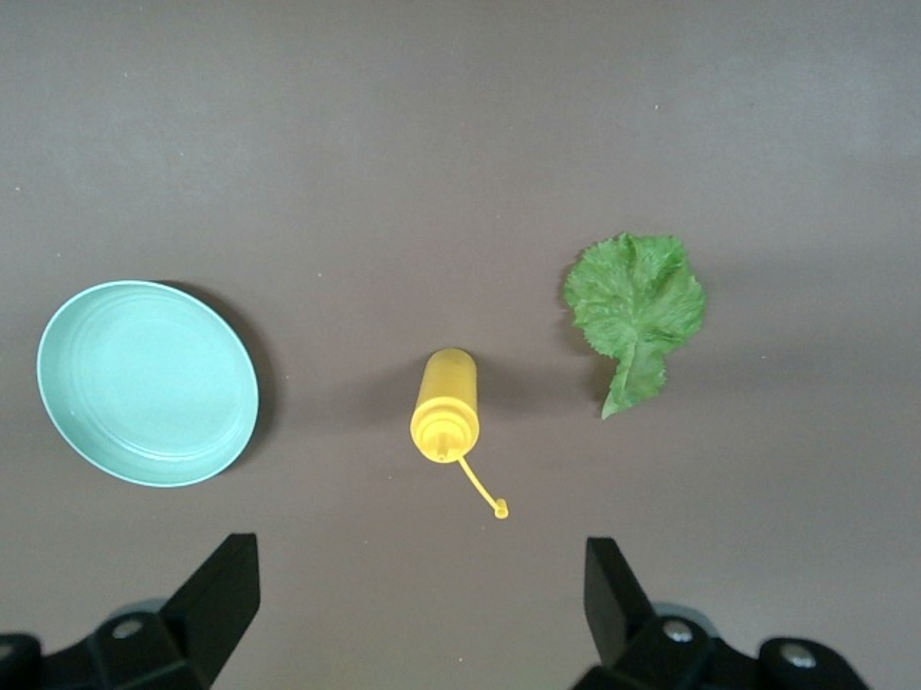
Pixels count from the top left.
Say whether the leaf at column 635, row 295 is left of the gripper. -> No.
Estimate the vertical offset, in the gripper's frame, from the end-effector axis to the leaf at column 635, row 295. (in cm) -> 6.7 centimeters up.
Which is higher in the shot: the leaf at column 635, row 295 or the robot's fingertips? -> The leaf at column 635, row 295.
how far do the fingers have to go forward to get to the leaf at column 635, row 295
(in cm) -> ~32.9 centimeters.
